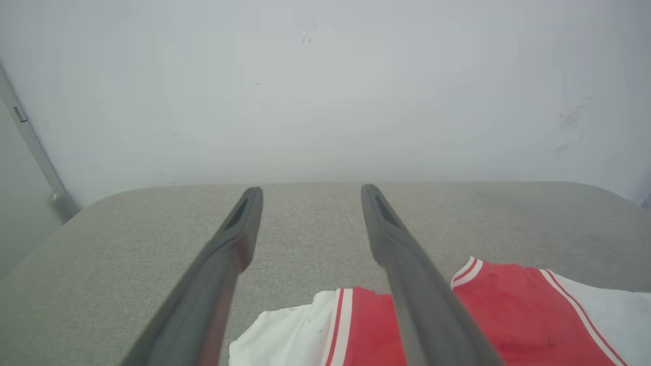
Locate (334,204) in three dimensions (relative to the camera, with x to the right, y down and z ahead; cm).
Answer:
(1.9, 4.9, 41.5)

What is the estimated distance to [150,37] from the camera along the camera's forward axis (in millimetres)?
484

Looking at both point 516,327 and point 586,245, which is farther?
point 586,245

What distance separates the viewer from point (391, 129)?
2.026 ft

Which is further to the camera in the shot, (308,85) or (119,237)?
(308,85)

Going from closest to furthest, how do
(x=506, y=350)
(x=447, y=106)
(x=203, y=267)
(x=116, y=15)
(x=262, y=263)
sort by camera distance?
1. (x=203, y=267)
2. (x=506, y=350)
3. (x=262, y=263)
4. (x=116, y=15)
5. (x=447, y=106)

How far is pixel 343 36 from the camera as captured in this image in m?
0.512

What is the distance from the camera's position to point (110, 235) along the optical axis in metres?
0.345

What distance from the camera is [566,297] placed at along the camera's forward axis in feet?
0.851

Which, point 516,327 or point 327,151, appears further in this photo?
point 327,151

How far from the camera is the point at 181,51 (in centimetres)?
50.1

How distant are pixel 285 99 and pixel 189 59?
0.213 m

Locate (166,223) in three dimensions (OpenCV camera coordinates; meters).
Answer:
(-0.233, 0.073, 0.365)

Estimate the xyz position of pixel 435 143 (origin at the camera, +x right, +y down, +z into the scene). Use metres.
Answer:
(0.294, -0.085, 0.646)

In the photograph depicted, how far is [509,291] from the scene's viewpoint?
0.260 metres

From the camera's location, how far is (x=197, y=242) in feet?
1.074

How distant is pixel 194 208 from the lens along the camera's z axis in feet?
1.316

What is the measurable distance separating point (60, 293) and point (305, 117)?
0.494 metres

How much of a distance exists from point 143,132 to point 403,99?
0.621 m

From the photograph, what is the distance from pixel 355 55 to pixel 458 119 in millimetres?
311

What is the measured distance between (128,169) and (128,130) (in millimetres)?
111

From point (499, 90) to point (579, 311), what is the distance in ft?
1.714

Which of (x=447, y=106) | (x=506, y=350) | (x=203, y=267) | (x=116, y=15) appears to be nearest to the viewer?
(x=203, y=267)
